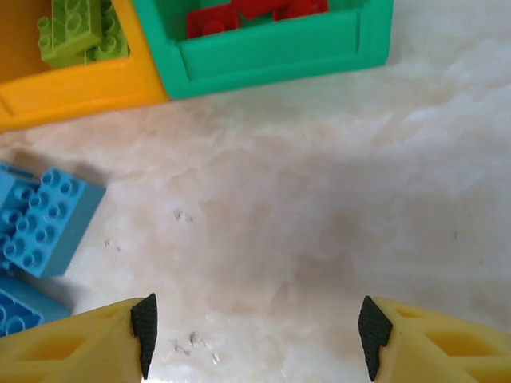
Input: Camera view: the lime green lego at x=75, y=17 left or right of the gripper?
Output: left
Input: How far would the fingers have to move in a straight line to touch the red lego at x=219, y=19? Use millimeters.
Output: 172
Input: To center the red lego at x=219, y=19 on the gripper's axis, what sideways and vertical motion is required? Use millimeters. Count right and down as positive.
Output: [-22, -86]
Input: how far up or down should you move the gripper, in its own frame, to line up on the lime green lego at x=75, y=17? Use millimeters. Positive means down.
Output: -88
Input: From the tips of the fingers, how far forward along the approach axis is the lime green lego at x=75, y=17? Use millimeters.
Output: 162
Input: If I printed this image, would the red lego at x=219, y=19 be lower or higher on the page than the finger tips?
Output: higher
